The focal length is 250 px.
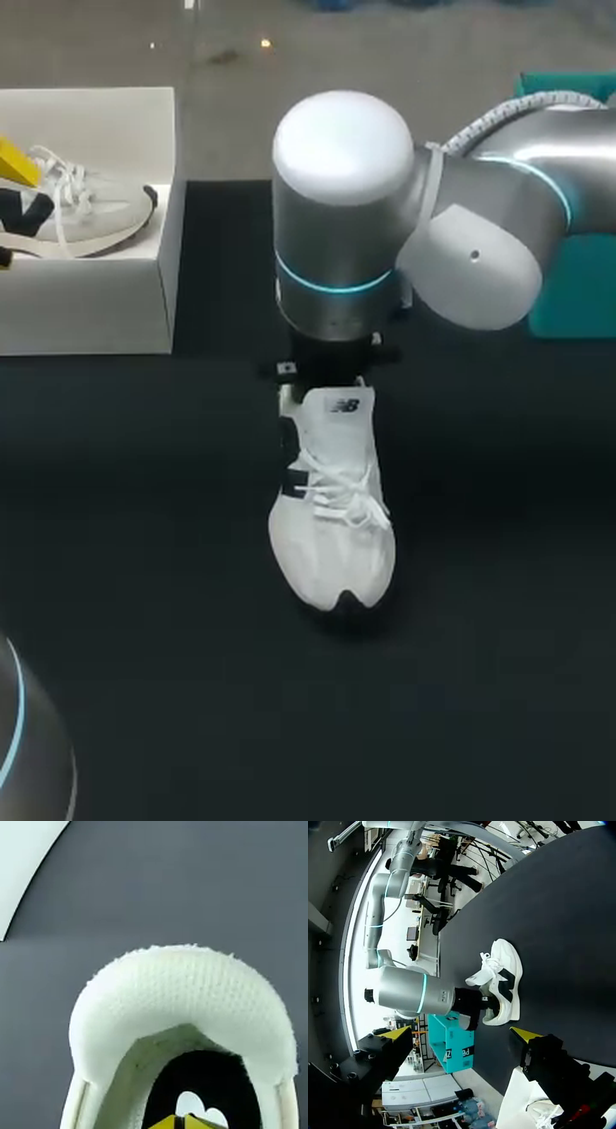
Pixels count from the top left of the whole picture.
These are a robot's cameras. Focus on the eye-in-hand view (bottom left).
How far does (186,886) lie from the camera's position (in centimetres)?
19.0

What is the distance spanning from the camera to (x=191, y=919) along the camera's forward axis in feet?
0.577

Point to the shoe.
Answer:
(181, 1001)

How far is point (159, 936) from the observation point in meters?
0.173

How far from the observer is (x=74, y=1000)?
161 mm

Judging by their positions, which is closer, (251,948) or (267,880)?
(251,948)

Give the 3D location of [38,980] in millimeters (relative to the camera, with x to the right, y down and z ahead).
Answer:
(-86, 1, 171)

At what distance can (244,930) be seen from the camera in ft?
0.552

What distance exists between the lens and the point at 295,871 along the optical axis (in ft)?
0.626

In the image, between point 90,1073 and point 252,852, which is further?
point 252,852

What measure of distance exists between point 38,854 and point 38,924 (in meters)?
0.090

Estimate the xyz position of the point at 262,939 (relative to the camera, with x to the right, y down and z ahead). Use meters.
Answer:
(0.076, -0.028, 0.164)

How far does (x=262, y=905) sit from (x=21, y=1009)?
19.8 centimetres

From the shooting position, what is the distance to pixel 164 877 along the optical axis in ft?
0.641

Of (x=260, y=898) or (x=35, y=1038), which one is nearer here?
(x=35, y=1038)

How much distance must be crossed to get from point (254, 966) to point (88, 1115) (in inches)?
5.40

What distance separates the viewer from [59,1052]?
0.487ft

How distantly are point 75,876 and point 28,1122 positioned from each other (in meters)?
0.204
